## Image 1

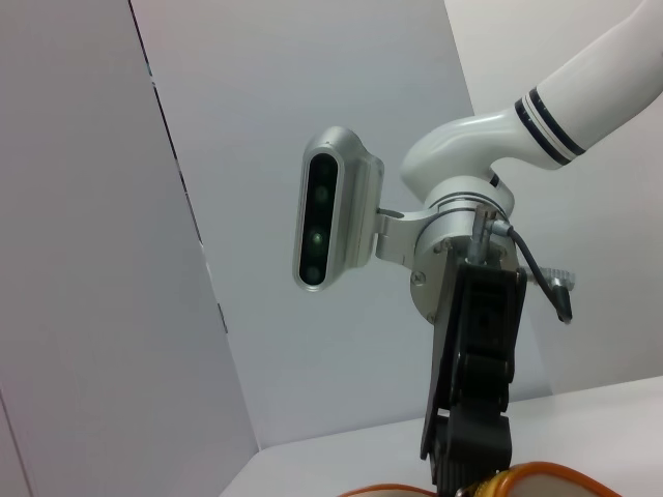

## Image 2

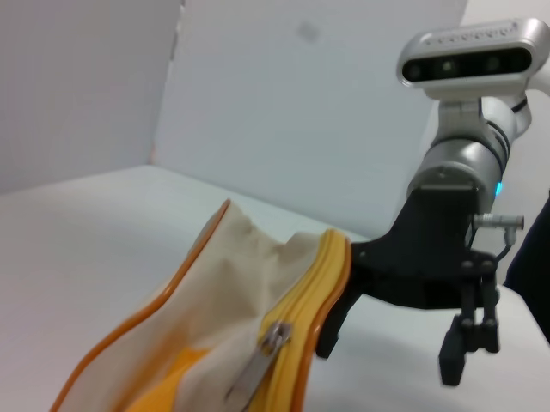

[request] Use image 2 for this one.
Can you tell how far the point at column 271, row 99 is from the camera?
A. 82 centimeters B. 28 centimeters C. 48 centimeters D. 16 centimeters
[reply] A
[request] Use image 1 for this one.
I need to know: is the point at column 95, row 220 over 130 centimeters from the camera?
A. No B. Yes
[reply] A
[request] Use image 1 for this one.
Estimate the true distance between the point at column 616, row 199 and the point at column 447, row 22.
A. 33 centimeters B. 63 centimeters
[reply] A
